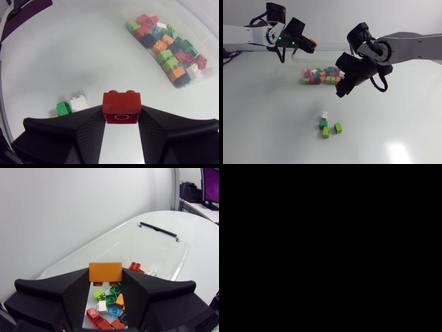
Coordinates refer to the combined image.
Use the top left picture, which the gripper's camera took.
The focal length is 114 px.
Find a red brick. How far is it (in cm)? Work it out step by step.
Location: (122, 107)
Edge pixels: (102, 106), (141, 107)
Span in pixels = sqrt((141 - 102)^2 + (107 - 106)^2) = 39 px
True span: about 3.2 cm
Distance from the camera = focal length * true span / span in pixels = 114 * 3.2 / 39 = 9.4 cm
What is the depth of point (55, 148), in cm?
3.2
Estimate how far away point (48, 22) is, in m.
0.327
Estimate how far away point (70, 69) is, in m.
0.265
